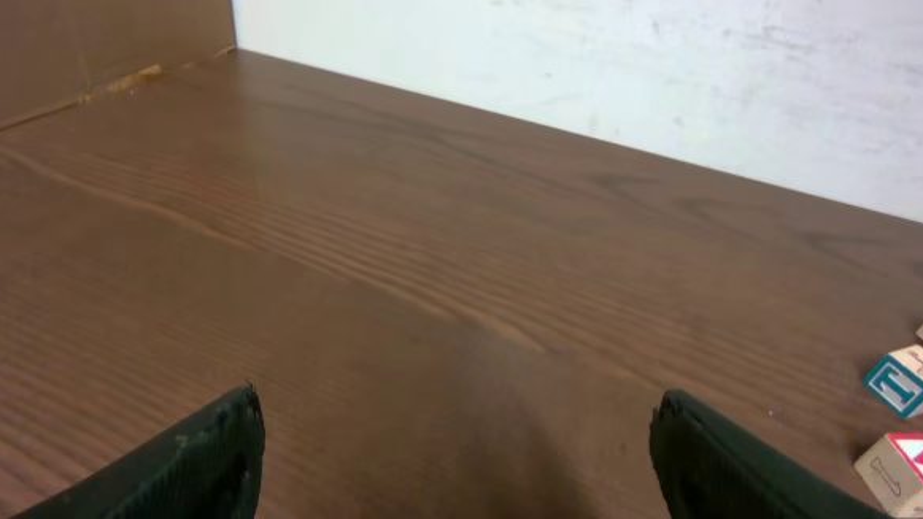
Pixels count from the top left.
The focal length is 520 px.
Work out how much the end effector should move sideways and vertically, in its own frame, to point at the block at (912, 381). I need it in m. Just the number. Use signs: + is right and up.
+0.275, -0.145
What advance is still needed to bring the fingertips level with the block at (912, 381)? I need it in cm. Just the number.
16.9
